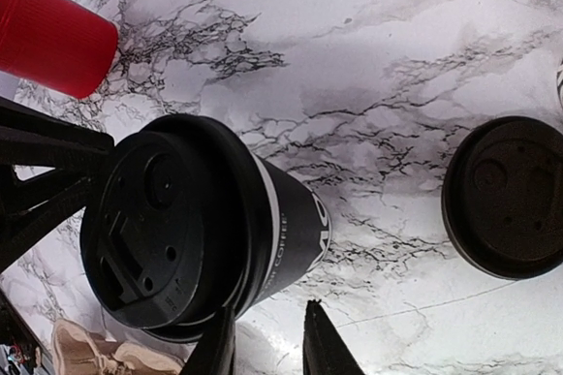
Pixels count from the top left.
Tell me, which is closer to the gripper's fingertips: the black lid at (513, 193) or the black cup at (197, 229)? the black cup
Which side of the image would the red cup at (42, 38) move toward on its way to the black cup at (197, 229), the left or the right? right
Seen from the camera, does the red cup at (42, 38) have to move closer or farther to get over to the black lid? closer
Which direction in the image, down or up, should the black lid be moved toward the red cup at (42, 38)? up
